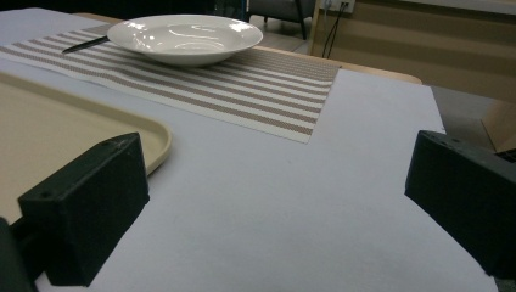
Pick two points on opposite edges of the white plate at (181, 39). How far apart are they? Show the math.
Physical size: about 19.6 cm
Edges: (110, 40), (261, 40)
Size in the image = 261 - 110 = 151 px
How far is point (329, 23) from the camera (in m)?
1.424
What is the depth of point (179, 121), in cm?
25.5
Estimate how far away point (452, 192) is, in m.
0.074
